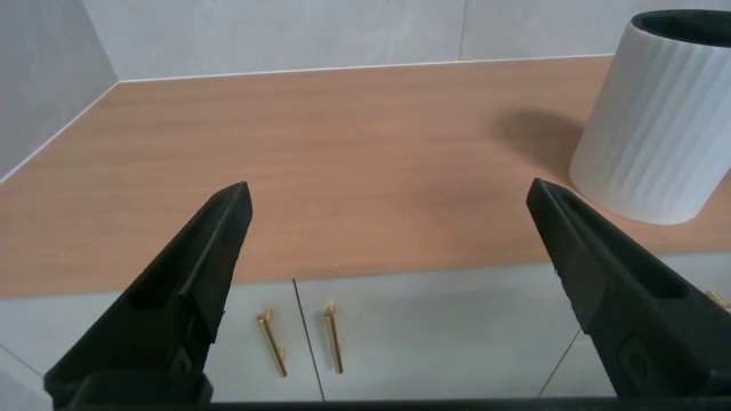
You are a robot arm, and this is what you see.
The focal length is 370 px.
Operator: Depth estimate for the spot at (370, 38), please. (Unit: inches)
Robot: 33.1 in.
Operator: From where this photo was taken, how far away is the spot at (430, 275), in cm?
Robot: The camera is 43.2 cm from the spot at (430, 275).
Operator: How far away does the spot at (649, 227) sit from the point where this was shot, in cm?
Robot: The depth is 43.1 cm.
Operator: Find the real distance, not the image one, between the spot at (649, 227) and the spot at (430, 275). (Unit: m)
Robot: I'd say 0.263 m.
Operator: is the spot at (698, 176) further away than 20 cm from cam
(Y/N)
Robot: Y
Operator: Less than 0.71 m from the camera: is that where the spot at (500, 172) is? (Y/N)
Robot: Y
